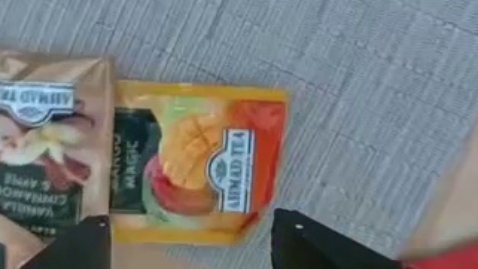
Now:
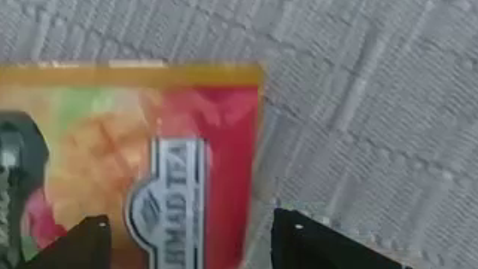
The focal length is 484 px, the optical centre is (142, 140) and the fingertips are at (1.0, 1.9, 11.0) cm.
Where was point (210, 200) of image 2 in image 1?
[256, 164]
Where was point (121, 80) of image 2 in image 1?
[208, 95]
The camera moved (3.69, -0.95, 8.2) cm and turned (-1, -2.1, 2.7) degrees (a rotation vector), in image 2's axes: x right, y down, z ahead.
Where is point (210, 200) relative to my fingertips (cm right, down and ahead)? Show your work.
Match in image 1: (256, 164)
Lens distortion: small
Corrected for the turn = (256, 164) rotated by (1, 2.1, -2.7) degrees = (276, 150)
Parallax in x = 276 - 210 = 66 px
Pixels from centre = 276 - 142 = 134 px
Depth = (focal length × move right - pixels from centre × move ahead) / parallax = (484 × 3.69 - 134 × 8.2) / 66 = (1785.96 - 1098.8) / 66 = 687.16 / 66 = 10.4 cm
Right of the camera = (x - centre x) × depth / focal length = (210 - 142) × 10.4 / 484 = 1.5 cm
Down from the camera = (y - centre y) × depth / focal length = (200 - 140) × 10.4 / 484 = 1.3 cm
Offset = (right, down, depth) - fingertips = (1.5, 1.3, 10.4) - (1.0, 1.9, 11.0) = (0.5, -0.6, -0.6) cm
Between the fingers? yes
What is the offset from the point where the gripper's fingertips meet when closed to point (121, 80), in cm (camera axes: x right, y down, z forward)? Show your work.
Match in image 1: (208, 95)
Lens distortion: small
Corrected for the turn = (208, 95) rotated by (1, 2.1, -2.7) degrees = (224, 83)
Parallax in x = 224 - 121 = 103 px
Pixels from centre = 224 - 142 = 82 px
Depth = (focal length × move right - pixels from centre × move ahead) / parallax = (484 × 3.69 - 82 × 8.2) / 103 = (1785.96 - 672.4) / 103 = 1113.56 / 103 = 10.8 cm
Right of the camera = (x - centre x) × depth / focal length = (121 - 142) × 10.8 / 484 = -0.5 cm
Down from the camera = (y - centre y) × depth / focal length = (80 - 140) × 10.8 / 484 = -1.3 cm
Offset = (right, down, depth) - fingertips = (-0.5, -1.3, 10.8) - (1.0, 1.9, 11.0) = (-1.5, -3.2, -0.2) cm
Between the fingers? no
